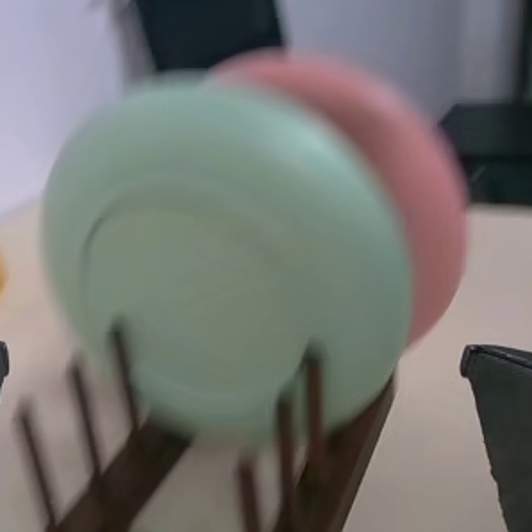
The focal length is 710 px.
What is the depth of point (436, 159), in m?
0.288
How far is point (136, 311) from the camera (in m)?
0.291
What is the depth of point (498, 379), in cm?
9.4
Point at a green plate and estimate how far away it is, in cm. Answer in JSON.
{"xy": [213, 222], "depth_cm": 25.1}
